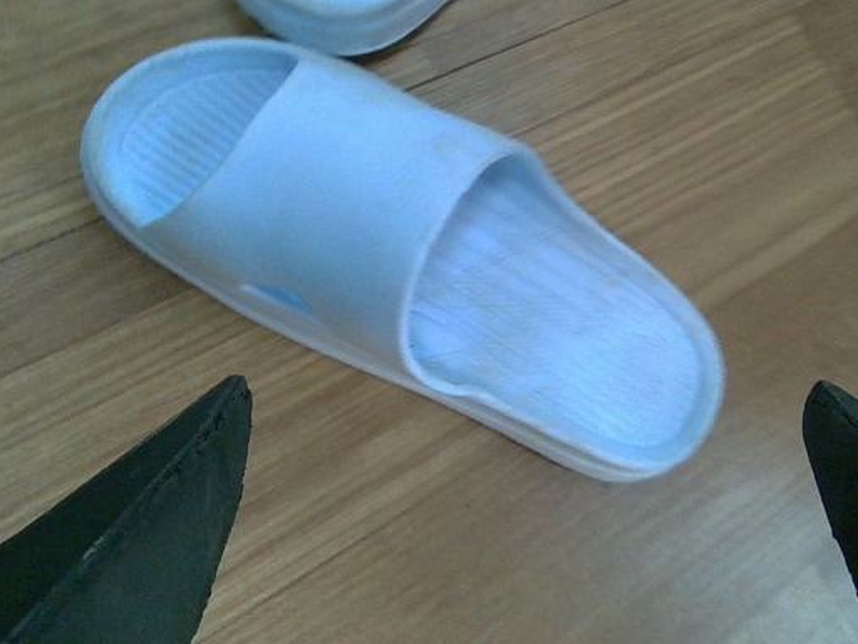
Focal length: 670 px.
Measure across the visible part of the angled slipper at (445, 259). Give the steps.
Actual size ≈ 24.0 cm
Edges: (100, 98), (723, 389)
Apparent size = √((723 − 100)² + (389 − 98)²) = 688 px
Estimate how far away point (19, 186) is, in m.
0.22
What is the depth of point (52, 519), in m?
0.07
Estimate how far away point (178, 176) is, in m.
0.21
